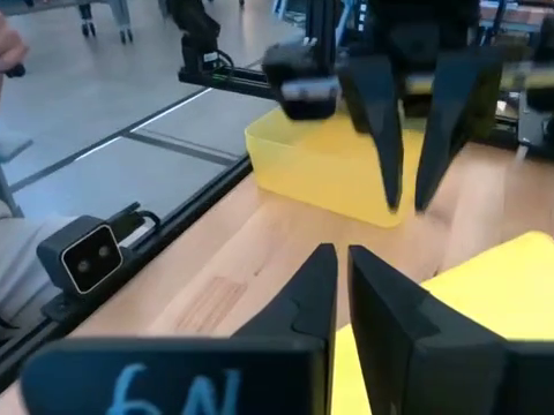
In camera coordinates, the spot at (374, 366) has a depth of 0.081 m.
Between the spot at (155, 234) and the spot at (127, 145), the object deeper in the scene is the spot at (127, 145).
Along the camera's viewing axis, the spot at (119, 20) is 3.742 m out.
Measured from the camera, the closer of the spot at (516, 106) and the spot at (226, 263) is the spot at (226, 263).
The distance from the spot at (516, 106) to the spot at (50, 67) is 3.722 m.
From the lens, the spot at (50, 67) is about 3.300 m away.
